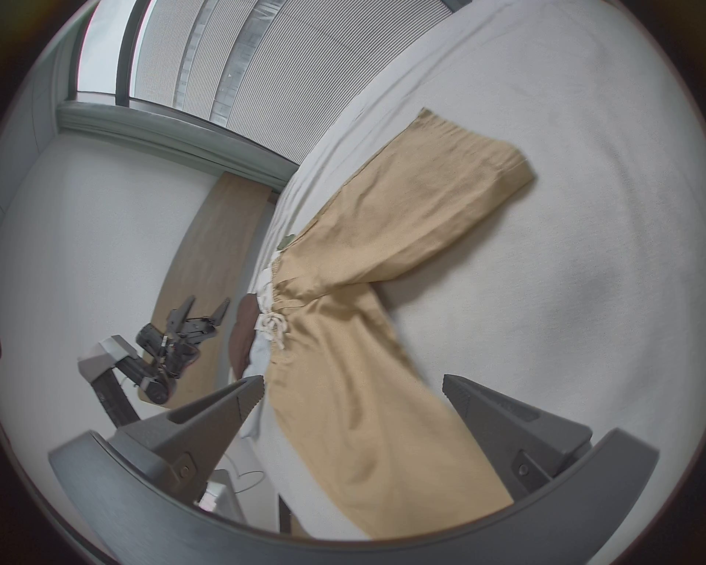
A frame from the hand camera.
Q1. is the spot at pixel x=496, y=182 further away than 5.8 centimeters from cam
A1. yes

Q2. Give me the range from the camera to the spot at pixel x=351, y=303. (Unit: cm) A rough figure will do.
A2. 20

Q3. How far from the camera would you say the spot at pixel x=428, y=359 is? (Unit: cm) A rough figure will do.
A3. 13

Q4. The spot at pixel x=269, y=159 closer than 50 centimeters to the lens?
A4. no

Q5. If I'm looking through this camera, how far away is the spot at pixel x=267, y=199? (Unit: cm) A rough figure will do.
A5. 124

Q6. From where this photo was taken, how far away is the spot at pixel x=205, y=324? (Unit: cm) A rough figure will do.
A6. 33

